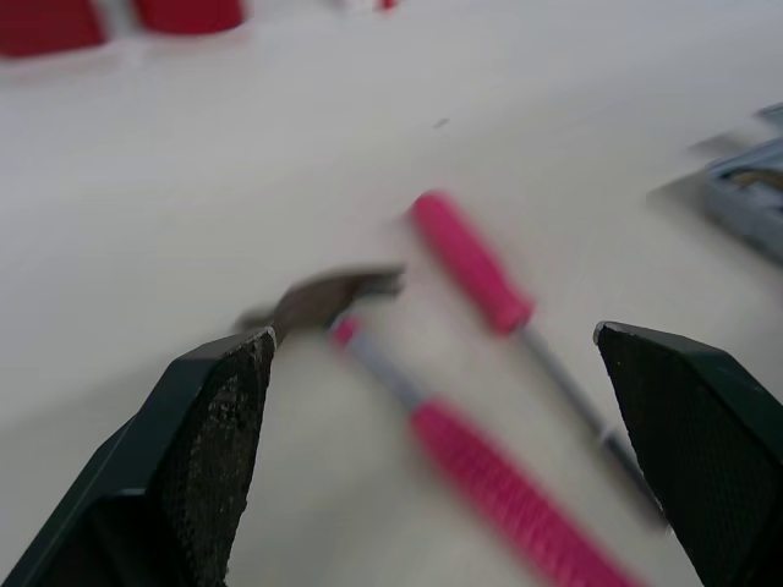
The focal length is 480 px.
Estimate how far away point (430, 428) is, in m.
0.154
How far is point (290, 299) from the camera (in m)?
0.184
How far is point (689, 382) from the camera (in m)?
0.072
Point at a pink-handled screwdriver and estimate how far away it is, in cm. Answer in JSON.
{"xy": [498, 488], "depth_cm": 14.1}
